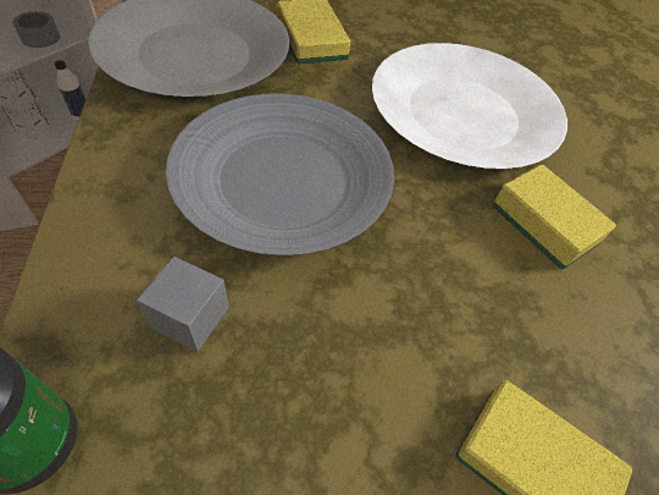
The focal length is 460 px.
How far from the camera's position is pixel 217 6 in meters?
0.625

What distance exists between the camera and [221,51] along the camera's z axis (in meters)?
0.584

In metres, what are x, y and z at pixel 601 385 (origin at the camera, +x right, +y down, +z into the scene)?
(0.221, 0.112, 0.365)

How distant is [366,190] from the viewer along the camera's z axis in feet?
1.486

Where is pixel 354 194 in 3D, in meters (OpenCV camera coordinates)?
(0.025, -0.052, 0.454)

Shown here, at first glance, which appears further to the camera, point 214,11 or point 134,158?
point 214,11

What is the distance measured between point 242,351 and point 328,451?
0.100 metres

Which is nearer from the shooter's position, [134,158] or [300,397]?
[300,397]

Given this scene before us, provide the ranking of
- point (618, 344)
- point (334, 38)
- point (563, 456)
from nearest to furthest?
point (563, 456)
point (618, 344)
point (334, 38)

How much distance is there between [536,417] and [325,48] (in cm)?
48.0

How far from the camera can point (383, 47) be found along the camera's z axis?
633mm

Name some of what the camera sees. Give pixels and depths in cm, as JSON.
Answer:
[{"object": "sponge", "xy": [552, 215], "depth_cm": 42.9}, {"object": "cube", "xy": [184, 303], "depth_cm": 32.8}, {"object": "plate", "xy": [470, 105], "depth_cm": 56.6}]

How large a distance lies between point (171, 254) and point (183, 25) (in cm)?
36.6

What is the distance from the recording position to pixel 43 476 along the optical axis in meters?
0.288

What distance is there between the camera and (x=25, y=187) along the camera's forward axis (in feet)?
4.501

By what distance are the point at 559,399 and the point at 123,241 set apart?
1.273 ft

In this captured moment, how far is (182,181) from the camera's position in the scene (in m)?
0.430

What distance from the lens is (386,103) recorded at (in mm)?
531
